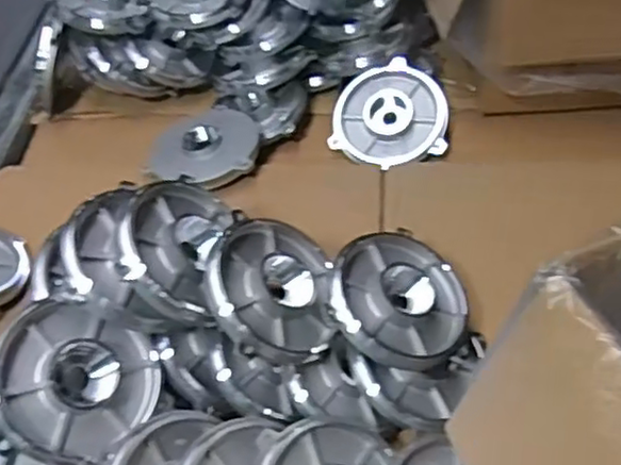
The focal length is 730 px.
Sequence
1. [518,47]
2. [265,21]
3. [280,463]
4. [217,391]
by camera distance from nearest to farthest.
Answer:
[280,463] → [217,391] → [518,47] → [265,21]

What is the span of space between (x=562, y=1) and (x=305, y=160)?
295mm

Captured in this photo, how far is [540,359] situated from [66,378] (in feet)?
0.991

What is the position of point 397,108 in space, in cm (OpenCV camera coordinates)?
(9.2, -13.1, 77.4)

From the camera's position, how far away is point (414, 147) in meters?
0.764

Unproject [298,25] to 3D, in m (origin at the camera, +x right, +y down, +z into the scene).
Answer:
(-0.013, -0.230, 0.823)

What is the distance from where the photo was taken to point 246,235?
0.547 m

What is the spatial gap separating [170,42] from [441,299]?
18.51 inches

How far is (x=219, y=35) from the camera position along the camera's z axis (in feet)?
2.711

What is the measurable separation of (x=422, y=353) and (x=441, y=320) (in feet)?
0.131

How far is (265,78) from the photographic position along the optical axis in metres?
0.821

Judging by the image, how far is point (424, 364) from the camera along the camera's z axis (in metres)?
0.541

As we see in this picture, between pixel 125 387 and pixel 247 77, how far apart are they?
0.435m

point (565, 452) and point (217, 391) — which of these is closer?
point (565, 452)

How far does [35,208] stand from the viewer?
75.3 centimetres

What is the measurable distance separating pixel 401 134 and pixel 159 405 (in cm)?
39.6

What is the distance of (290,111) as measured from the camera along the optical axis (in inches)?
32.11

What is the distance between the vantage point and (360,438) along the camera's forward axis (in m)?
0.509

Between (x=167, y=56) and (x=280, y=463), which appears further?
(x=167, y=56)

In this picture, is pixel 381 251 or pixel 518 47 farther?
pixel 518 47

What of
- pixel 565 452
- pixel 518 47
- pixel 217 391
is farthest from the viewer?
pixel 518 47

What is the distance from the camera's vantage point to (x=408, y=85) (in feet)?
2.586

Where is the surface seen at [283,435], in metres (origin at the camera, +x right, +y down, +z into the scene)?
(-0.018, 0.137, 0.490)
